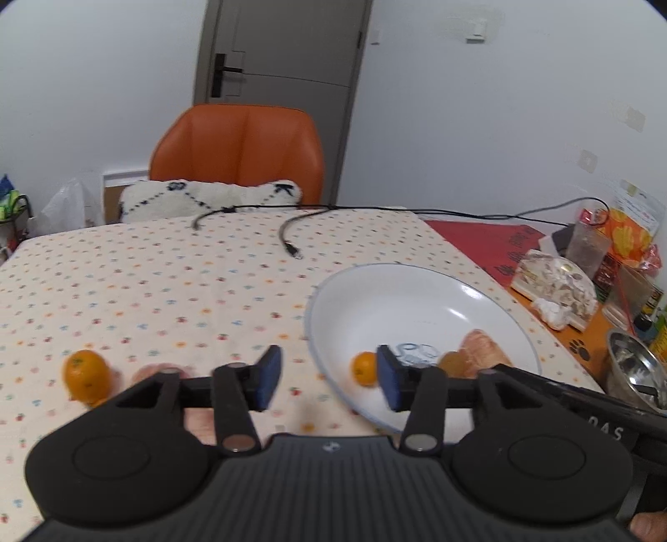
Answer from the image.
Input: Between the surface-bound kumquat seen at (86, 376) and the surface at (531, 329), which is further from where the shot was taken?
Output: surface at (531, 329)
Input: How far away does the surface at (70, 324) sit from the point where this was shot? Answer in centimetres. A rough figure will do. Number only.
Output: 22
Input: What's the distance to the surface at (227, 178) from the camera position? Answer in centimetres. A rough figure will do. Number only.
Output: 80
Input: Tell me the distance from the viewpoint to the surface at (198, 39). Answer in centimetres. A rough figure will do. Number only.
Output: 108
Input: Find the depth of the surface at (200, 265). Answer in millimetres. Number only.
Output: 334
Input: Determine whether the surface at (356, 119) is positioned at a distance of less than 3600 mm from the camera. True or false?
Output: true
